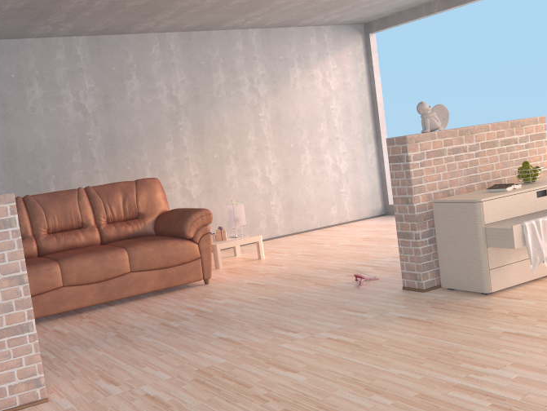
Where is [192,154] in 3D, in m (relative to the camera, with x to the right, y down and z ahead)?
(-0.90, -0.57, 8.03)

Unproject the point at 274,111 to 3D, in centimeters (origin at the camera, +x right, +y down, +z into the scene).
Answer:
(1, -112, 860)

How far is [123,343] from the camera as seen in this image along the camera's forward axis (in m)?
4.53

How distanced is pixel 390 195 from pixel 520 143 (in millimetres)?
4057

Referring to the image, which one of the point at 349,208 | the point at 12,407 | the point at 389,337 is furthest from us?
the point at 349,208

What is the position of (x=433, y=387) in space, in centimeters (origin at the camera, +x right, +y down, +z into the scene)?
(68, 78, 313)

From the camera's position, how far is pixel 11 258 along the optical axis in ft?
11.4

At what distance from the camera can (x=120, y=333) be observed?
190 inches

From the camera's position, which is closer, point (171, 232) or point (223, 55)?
point (171, 232)

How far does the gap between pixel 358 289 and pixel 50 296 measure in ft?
7.64

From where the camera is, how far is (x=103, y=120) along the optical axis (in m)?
7.47

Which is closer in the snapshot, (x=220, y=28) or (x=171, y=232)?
(x=171, y=232)

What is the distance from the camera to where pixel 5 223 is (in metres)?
3.45

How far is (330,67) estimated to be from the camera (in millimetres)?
9039

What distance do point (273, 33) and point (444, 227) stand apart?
4504mm

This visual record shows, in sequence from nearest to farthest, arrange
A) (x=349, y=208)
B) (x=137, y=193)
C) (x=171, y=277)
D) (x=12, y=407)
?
(x=12, y=407)
(x=171, y=277)
(x=137, y=193)
(x=349, y=208)

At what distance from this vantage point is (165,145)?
7.85m

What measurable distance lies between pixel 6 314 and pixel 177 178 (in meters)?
4.55

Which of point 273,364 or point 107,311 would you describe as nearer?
point 273,364

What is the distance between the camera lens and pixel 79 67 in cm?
734

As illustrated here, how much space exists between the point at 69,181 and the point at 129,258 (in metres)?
1.86

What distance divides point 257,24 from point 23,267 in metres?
5.36

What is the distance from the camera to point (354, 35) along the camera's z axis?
9.24m
